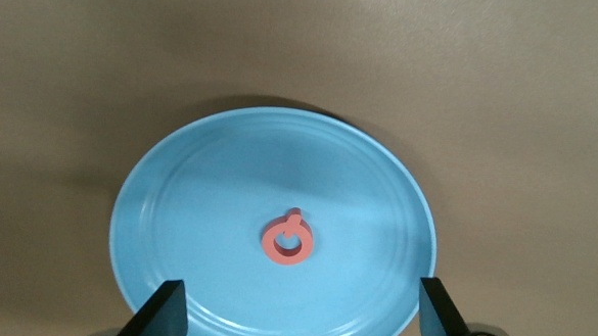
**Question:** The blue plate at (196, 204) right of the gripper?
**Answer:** No

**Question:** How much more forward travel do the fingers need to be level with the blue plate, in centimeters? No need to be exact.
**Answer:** 8 cm

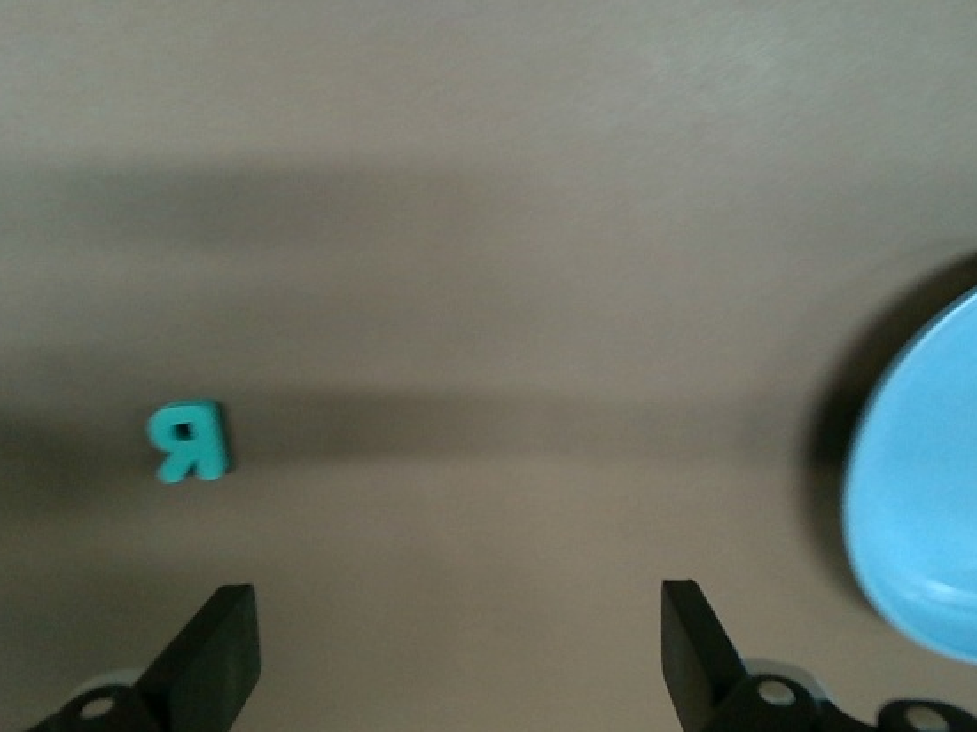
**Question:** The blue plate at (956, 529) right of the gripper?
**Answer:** Yes

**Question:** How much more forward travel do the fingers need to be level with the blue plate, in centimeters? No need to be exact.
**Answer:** 14 cm

